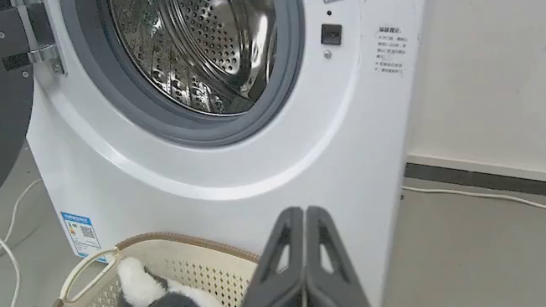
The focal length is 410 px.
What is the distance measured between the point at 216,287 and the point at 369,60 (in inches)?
17.50

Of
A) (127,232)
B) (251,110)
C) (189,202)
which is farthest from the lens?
(127,232)

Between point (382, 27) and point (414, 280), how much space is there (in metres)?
0.540

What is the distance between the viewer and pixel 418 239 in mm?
882

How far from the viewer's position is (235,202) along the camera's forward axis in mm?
609

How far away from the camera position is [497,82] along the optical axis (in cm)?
91.7

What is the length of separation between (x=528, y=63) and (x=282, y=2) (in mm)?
676

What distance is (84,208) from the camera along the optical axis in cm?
74.6

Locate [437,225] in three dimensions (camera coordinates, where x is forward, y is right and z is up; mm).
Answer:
(921, 379, -164)

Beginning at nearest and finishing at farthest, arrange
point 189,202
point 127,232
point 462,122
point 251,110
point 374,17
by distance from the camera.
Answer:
point 374,17 < point 251,110 < point 189,202 < point 127,232 < point 462,122

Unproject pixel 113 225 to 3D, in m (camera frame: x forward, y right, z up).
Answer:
(0.741, -0.284, -0.128)

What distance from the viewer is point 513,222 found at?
3.003 ft

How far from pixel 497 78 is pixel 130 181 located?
31.31 inches

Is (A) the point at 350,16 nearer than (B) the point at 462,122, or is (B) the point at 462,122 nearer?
(A) the point at 350,16

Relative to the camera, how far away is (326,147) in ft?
1.679

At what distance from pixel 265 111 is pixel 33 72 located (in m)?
0.365

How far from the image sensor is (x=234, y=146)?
0.587 meters

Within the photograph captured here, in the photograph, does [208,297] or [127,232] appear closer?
[208,297]

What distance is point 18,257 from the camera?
892mm

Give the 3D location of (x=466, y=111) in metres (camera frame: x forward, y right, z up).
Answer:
(0.972, 0.459, 0.101)

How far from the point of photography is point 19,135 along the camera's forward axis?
59.2cm

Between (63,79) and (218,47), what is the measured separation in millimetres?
370

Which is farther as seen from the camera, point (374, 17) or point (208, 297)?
point (208, 297)
